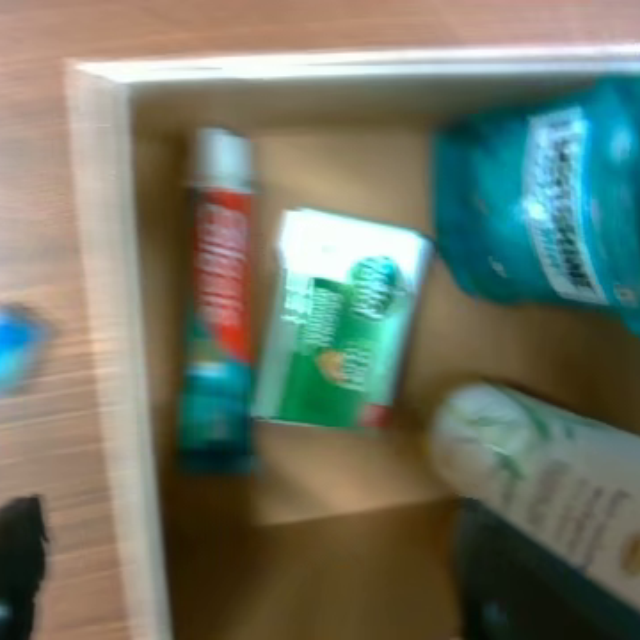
In terms of distance from the viewer, the box at x=296, y=552 is, compared with the blue bottle at x=628, y=194, farther.
The gripper backs away from the toothpaste tube at x=217, y=384 by moving to the right.
The green soap pack at x=351, y=260 is the target; the vertical direction the box at x=296, y=552 needs to travel in the image is up.
Left/right direction to push the green soap pack at x=351, y=260 to the toothpaste tube at x=217, y=384: left.
The vertical direction in the image that takes the gripper toward the blue bottle at x=628, y=194 is up.
the depth move for the green soap pack at x=351, y=260 to reach the blue bottle at x=628, y=194, relative to the camera, is closer
In this picture, the box at x=296, y=552 is positioned, with respect to the blue bottle at x=628, y=194, to the left.
Vertical direction in the photo, the box at x=296, y=552 to the toothpaste tube at x=217, y=384: up.
